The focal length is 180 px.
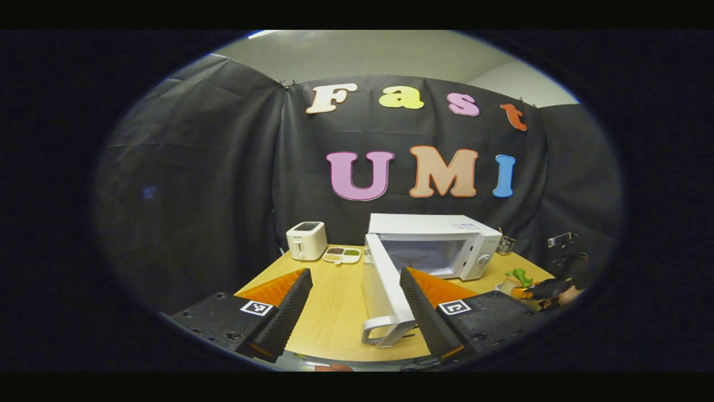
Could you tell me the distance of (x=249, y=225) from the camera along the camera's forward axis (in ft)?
2.401

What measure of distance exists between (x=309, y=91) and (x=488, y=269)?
1254 millimetres

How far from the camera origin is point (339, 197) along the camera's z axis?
836mm

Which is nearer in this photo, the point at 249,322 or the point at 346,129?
the point at 249,322

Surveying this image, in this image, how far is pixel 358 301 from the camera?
1.524 ft

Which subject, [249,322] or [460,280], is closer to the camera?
[249,322]

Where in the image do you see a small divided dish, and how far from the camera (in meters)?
(341, 254), 0.775 meters

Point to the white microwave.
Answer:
(435, 243)

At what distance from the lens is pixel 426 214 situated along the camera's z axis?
0.794 meters

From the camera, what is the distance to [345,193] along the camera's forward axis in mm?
827

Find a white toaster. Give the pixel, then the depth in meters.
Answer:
(305, 240), 0.674 meters

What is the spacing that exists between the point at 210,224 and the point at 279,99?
30.78 inches

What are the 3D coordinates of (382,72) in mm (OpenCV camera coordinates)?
(122, -739, 632)

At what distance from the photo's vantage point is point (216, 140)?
502 millimetres

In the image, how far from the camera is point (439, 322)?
62 mm

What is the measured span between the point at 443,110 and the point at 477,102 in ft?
0.762

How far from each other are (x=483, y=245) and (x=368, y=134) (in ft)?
2.192

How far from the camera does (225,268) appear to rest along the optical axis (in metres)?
0.590

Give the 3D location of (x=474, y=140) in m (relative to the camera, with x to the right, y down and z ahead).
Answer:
(0.564, -0.350, 0.666)
